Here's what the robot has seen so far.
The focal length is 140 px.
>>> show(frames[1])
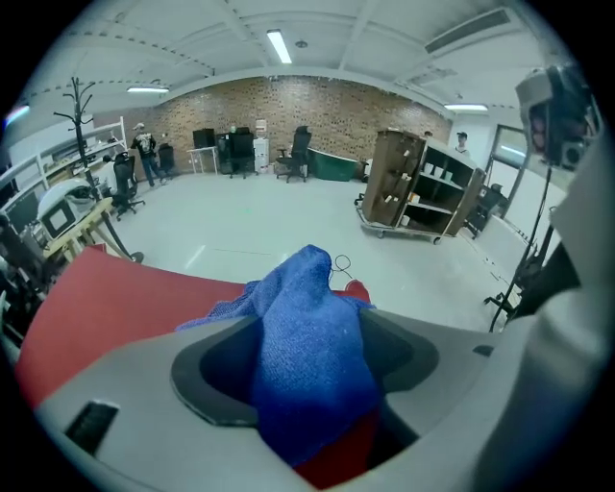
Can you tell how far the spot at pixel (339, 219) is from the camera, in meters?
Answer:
1.79
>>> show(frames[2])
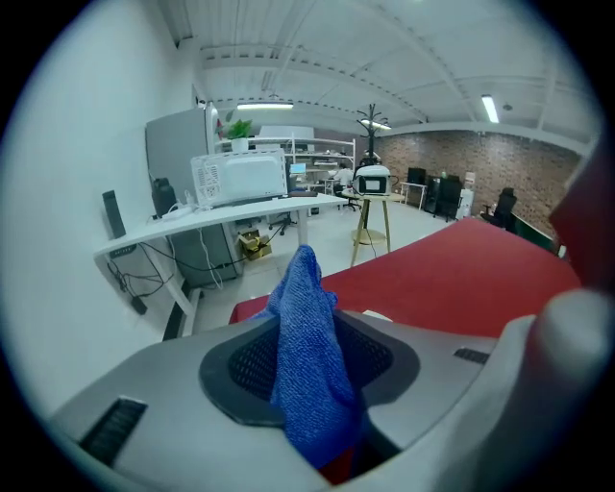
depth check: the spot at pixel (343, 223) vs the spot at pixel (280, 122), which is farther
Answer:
spot at pixel (280, 122)
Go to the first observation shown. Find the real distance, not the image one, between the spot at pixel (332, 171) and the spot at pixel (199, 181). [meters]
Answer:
3.14
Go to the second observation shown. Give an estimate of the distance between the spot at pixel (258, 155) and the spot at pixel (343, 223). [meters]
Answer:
2.23
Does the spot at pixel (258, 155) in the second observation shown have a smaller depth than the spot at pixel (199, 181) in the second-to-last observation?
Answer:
yes
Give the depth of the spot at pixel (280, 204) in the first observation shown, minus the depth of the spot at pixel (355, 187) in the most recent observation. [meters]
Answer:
0.80
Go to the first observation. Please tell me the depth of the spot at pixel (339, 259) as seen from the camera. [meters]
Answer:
1.24
